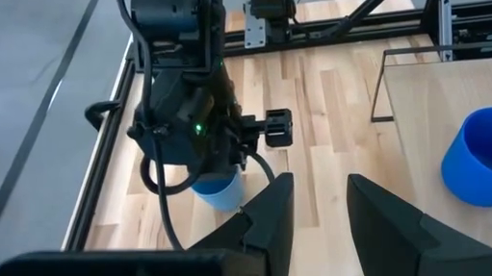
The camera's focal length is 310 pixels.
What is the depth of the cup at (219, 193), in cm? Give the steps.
Actual size ≈ 6.9 cm
Endpoints: (203, 199), (243, 185)
Size in the image = √((243 - 203)² + (199 - 185)²) = 42 px
Depth = focal length × actual size / size in the image = 310 × 6.9 / 42 = 50.9 cm
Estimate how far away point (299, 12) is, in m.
0.900
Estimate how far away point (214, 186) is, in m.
0.490
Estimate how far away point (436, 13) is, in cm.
72.5
